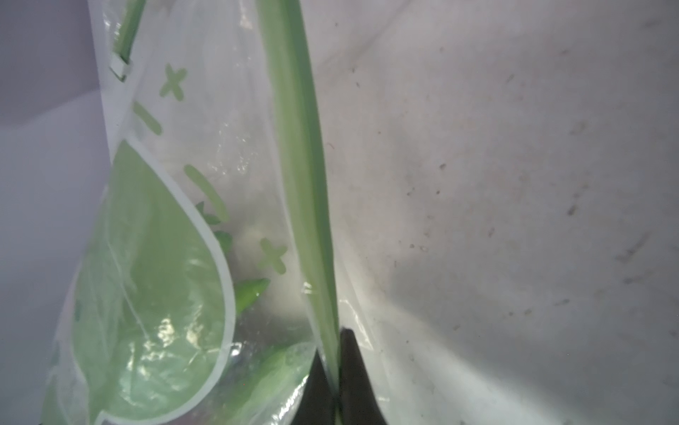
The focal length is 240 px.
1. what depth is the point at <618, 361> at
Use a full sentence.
The point at <618, 361> appears at a camera distance of 6.9 cm.
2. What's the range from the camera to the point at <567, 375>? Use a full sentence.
The point at <567, 375> appears at a camera distance of 7.6 cm.
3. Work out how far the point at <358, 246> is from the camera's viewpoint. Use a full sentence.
Looking through the camera, the point at <358, 246> is about 11.8 cm away.
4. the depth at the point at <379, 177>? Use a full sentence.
The distance between the lens and the point at <379, 177> is 10.5 cm.
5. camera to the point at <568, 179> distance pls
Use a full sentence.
The range from the camera to the point at <568, 179> is 6.9 cm.
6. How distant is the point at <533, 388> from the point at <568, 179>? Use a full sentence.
Taking depth into account, the point at <568, 179> and the point at <533, 388> are 6.8 cm apart.
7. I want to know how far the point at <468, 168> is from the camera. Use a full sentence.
The camera sees the point at <468, 168> at a depth of 8.4 cm.
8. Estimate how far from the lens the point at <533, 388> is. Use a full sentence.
The camera sees the point at <533, 388> at a depth of 8.3 cm.
